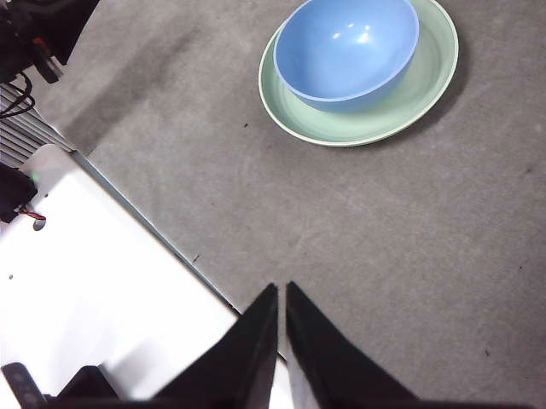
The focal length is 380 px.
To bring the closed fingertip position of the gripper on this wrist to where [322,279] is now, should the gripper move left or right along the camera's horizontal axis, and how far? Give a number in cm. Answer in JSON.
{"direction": "right", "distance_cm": 3.8}

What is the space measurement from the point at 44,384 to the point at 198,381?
41.9 cm

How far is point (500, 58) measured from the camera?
37.0 cm

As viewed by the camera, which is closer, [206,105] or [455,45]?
[455,45]

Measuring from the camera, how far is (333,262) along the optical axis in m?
0.347

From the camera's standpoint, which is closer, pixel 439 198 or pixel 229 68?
pixel 439 198

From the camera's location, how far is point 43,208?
479mm

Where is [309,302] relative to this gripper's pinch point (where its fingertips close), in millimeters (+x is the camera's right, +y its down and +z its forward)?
(7, -2, -15)

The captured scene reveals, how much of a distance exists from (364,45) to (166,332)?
0.355m

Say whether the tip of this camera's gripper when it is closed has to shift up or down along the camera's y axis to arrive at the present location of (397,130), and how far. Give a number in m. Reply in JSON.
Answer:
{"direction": "up", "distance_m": 0.096}

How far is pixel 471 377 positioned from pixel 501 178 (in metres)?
0.163

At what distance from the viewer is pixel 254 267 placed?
369 mm

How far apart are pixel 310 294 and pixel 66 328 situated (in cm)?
26.5

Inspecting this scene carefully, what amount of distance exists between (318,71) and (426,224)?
0.657ft

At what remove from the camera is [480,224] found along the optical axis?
321mm

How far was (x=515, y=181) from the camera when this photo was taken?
0.324 m

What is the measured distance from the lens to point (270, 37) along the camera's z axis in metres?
0.475

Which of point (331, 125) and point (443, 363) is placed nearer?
point (443, 363)

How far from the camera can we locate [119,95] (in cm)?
51.6

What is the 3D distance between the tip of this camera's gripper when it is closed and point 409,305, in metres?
0.226

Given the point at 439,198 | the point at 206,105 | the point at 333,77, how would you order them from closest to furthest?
the point at 439,198 → the point at 333,77 → the point at 206,105

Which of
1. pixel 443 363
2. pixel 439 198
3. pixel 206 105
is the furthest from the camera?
pixel 206 105

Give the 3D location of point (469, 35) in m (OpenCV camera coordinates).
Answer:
(0.192, -0.170, 0.390)

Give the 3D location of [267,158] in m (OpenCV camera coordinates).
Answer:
(-0.013, -0.048, 0.411)

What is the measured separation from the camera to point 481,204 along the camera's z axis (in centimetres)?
32.7

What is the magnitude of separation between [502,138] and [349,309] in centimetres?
20.2

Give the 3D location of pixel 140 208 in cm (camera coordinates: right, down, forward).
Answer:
(-15.8, 0.6, 43.6)
